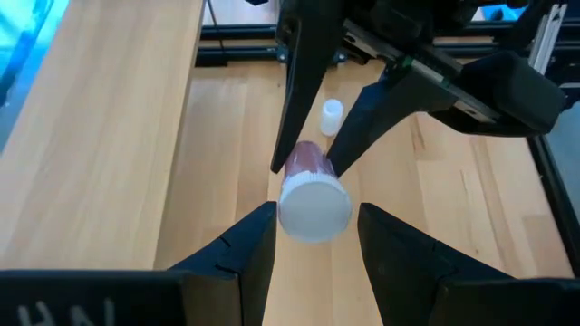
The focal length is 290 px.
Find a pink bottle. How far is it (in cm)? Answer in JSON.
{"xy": [314, 200], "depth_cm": 10.5}
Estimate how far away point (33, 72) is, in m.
1.674
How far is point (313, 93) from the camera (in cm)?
14.5
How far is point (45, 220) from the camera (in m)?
0.296
